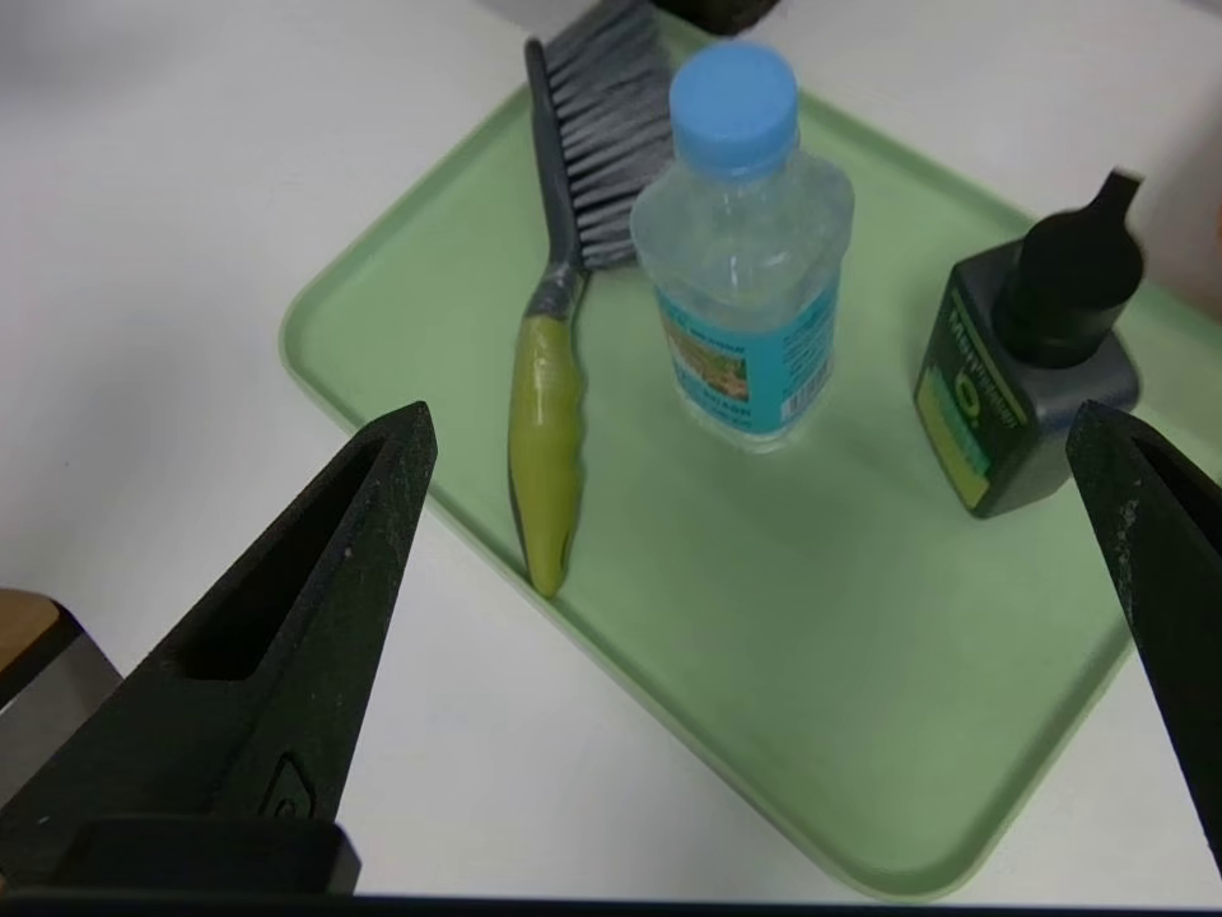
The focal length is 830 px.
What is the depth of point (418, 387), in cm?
38.6
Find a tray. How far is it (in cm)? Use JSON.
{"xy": [871, 641], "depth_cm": 32.1}
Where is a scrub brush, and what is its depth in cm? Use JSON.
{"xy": [600, 74], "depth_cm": 37.8}
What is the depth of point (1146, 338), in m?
0.35
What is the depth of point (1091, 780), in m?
0.30
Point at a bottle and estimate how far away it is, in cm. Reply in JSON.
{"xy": [741, 218], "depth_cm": 22.8}
